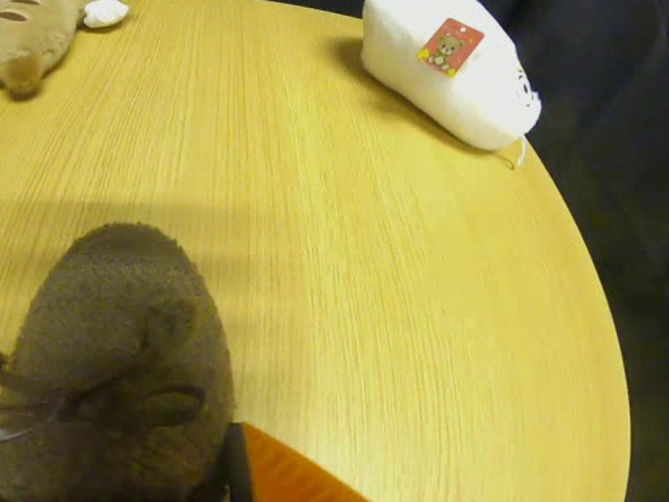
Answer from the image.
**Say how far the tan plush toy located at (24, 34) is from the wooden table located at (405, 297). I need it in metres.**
approx. 0.356m

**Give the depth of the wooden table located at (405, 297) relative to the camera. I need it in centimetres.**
approx. 25.9cm

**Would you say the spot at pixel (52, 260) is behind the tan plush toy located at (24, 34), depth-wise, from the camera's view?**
no

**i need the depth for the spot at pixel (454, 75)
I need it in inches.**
approx. 11.8in

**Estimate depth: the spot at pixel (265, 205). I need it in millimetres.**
approx. 263mm

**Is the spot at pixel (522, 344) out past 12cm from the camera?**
yes

